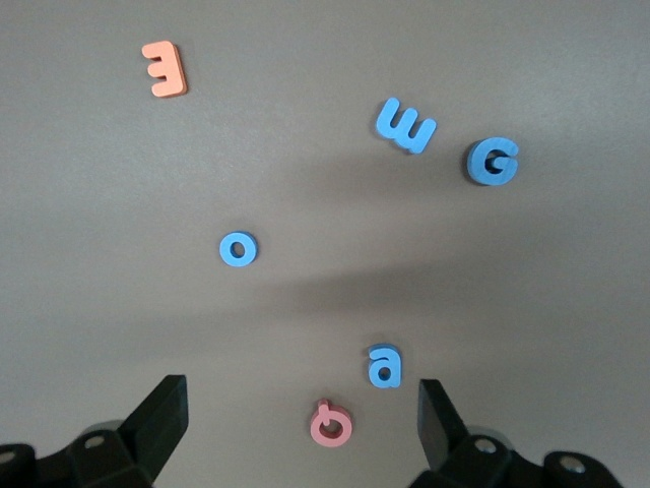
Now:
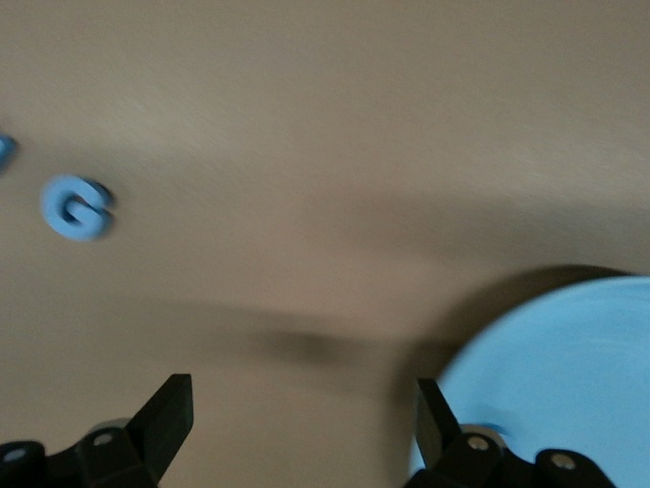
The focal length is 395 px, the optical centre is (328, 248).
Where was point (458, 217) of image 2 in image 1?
out of view
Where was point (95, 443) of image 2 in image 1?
on the gripper
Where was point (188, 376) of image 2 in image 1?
on the gripper
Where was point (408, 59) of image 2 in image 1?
out of view
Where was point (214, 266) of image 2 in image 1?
[569, 173]
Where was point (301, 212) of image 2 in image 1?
[636, 115]
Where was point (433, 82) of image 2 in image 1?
out of view
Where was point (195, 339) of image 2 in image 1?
[555, 234]
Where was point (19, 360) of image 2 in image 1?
[414, 283]
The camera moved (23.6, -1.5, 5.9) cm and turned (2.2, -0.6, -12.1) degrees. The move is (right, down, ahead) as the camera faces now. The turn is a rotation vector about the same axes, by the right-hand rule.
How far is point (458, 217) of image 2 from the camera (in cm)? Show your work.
In image 1: out of view, so can't triangulate
Estimated depth ~ 19.9 cm
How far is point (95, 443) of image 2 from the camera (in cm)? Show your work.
In image 1: it moves with the camera, so can't triangulate
Estimated depth ~ 10.3 cm
